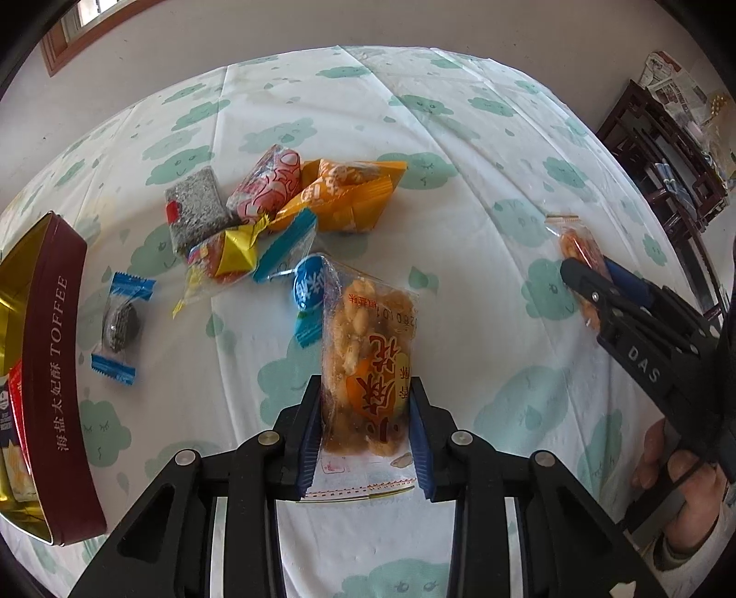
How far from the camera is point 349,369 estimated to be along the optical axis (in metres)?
0.097

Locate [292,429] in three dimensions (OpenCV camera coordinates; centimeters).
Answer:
(-2.3, 3.6, 8.1)

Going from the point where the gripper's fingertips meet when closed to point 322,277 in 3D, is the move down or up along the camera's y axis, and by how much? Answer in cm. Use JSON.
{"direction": "up", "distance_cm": 5.0}

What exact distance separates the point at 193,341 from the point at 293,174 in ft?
0.348

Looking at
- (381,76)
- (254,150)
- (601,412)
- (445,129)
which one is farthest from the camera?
(381,76)

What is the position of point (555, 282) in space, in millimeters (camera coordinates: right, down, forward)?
(128, -20, 161)

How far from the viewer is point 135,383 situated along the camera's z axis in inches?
4.64

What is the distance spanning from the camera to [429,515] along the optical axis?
0.108 m

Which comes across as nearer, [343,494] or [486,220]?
[343,494]

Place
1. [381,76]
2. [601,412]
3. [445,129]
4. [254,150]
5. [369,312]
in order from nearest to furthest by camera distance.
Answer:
[369,312] < [601,412] < [254,150] < [445,129] < [381,76]

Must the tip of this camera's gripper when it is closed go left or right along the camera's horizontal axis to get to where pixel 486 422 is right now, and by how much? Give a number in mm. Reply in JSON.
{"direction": "right", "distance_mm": 61}

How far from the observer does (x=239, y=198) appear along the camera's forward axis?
5.07 inches

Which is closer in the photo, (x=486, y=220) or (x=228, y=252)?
(x=228, y=252)

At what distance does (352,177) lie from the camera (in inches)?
5.28

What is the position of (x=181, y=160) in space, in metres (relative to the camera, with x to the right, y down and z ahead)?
(-0.160, -0.132, 0.181)

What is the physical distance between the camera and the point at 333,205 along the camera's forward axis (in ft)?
0.441

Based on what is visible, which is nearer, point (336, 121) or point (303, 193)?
point (303, 193)

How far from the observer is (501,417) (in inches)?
5.04

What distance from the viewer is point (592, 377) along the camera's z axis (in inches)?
5.45

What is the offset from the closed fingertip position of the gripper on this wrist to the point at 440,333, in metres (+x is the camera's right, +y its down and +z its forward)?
(0.039, -0.024, 0.012)

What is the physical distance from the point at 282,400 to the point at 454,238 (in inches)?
5.28

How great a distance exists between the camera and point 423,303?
14.8 cm

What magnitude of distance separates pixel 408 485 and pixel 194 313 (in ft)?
0.462

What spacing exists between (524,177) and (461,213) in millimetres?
95

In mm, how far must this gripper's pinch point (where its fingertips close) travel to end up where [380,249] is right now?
76

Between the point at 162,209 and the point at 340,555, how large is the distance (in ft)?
0.810

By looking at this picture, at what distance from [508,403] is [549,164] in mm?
243
